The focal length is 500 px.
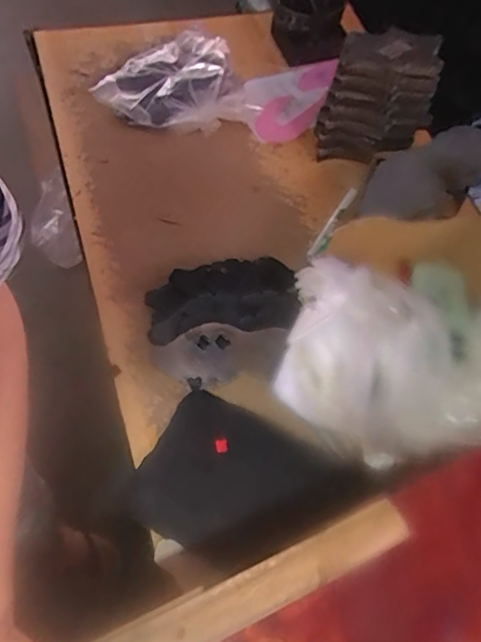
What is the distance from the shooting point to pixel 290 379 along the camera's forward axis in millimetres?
582

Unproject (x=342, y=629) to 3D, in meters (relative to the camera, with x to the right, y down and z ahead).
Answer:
(0.079, 0.238, 0.379)

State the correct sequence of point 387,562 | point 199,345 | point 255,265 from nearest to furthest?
1. point 387,562
2. point 199,345
3. point 255,265

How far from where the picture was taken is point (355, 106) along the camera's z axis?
2.491 ft

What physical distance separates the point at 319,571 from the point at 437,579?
0.118 metres

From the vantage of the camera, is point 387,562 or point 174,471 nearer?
point 387,562

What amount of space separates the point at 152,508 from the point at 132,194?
1.495ft

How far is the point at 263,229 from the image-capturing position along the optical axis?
0.749 meters

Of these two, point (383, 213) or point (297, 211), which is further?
point (297, 211)

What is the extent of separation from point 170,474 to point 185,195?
1.380ft

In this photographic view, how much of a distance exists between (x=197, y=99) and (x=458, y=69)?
505mm

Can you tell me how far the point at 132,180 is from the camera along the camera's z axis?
0.778m

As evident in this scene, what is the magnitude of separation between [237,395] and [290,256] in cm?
23.1

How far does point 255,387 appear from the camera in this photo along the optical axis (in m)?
0.599

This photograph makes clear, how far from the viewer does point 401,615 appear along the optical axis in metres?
0.392

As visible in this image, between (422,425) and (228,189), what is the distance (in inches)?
17.55

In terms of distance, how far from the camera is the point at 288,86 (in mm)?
898

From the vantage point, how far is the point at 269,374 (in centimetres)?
59.5

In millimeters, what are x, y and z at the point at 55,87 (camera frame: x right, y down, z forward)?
(-302, -383, 847)

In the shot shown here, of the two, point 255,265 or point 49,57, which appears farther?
point 49,57

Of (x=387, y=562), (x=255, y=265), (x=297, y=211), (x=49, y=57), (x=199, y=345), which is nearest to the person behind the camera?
(x=387, y=562)

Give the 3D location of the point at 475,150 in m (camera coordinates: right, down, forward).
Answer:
(0.344, -0.248, 0.732)

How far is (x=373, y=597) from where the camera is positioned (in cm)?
39.7
